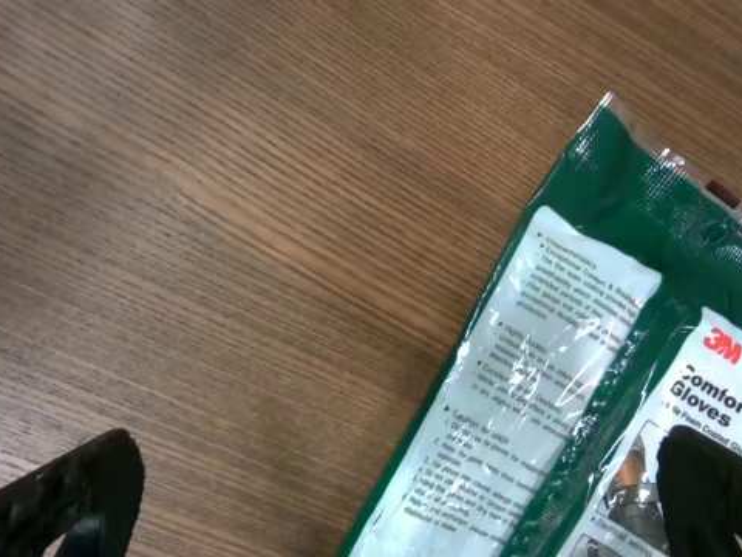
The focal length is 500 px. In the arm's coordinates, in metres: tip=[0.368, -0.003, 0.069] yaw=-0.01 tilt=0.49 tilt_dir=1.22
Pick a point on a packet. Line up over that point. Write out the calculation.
Packet: pixel (657, 311)
Where the gripper would land: (359, 375)
Error right in the image ≈ 0.107 m
Error up in the image ≈ 0.023 m
Image right, in the arm's axes = (cos(yaw), sin(yaw)) = (cos(-0.01), sin(-0.01)) = (1.000, -0.010)
Image up, in the arm's axes = (-sin(yaw), cos(yaw)) = (0.010, 1.000)
Move = error right · image right + error up · image up = 0.107 · (1.000, -0.010) + 0.023 · (0.010, 1.000) = (0.107, 0.022) m
Target = tip + move = (0.368, -0.003) + (0.107, 0.022) = (0.475, 0.019) m
Distance to move = √(0.107² + 0.022²) = 0.109 m
Lined up before moving (within 0.02 m)? 0.109 ≥ 0.02, so no
